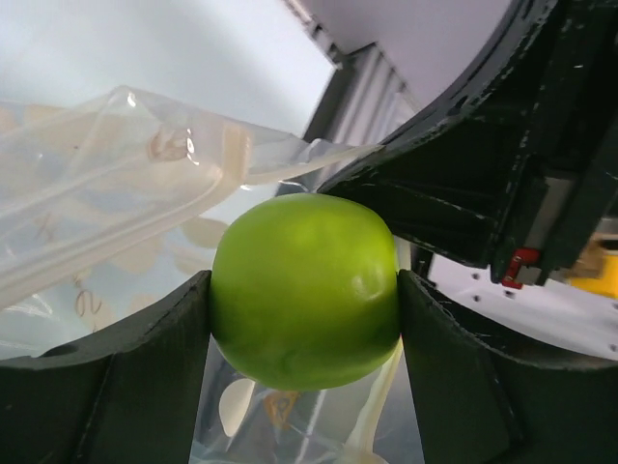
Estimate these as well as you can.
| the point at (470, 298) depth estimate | 12in |
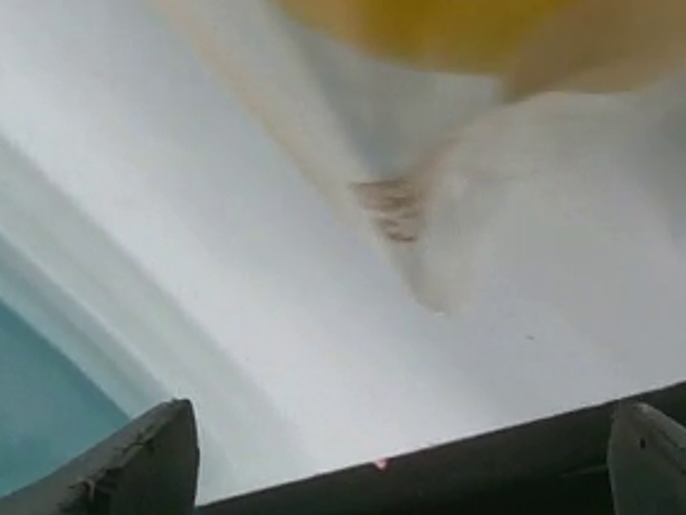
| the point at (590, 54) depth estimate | 6in |
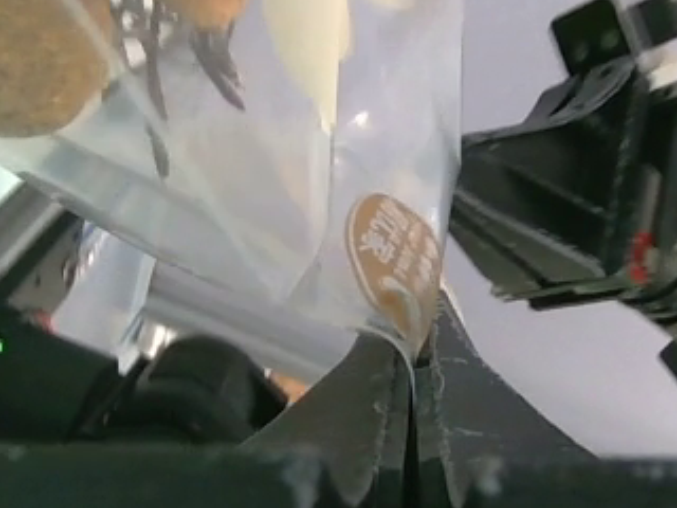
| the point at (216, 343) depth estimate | 17in |
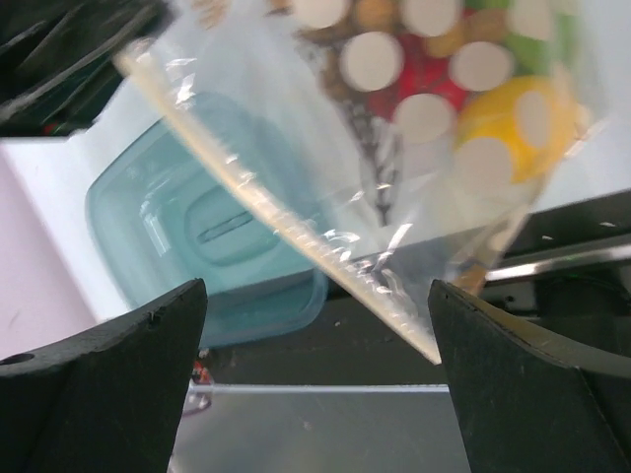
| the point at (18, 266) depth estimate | 31in |
